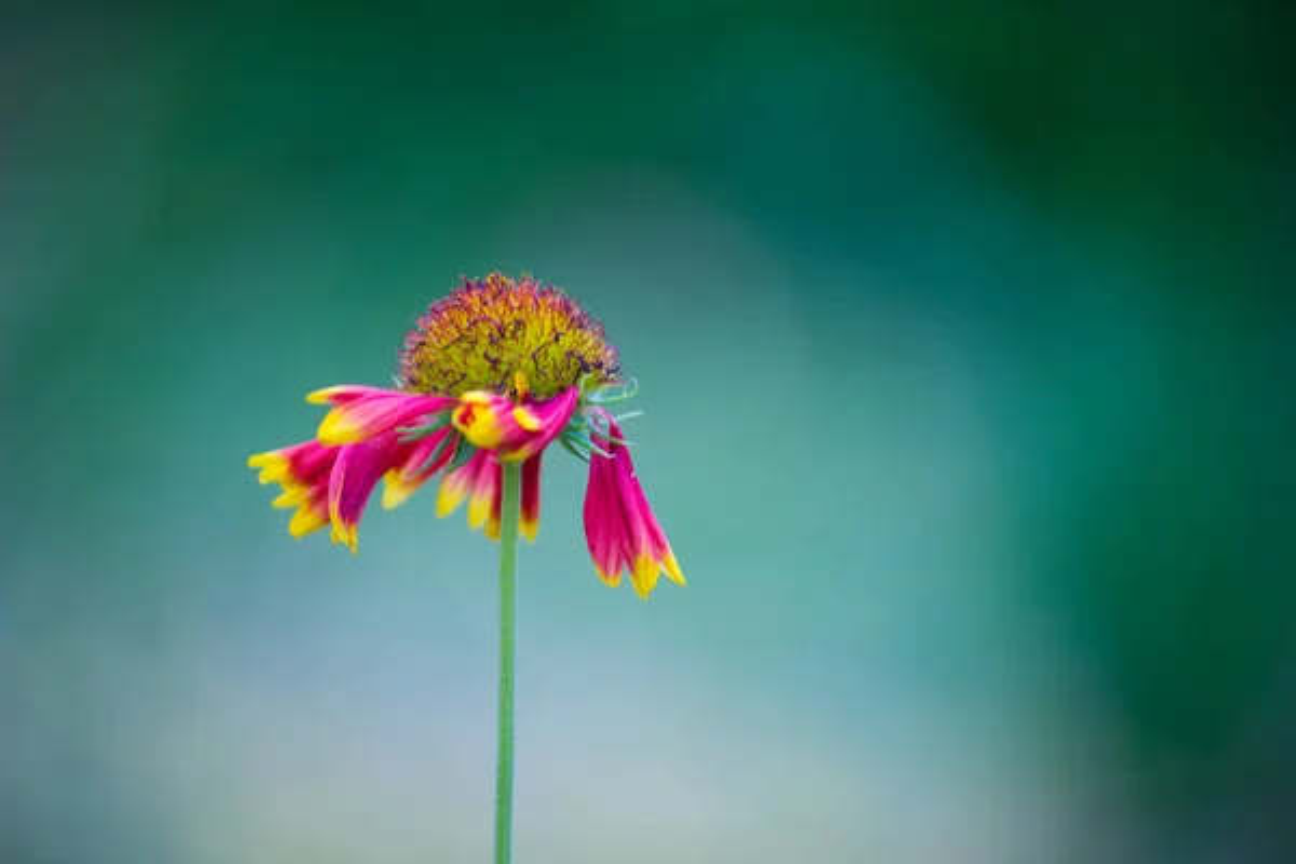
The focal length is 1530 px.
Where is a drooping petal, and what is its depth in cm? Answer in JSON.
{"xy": [625, 521], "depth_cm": 18.4}
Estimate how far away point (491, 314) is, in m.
0.179
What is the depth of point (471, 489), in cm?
19.5
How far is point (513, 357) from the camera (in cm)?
17.7
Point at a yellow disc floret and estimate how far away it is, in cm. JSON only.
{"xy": [506, 342], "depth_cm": 17.8}
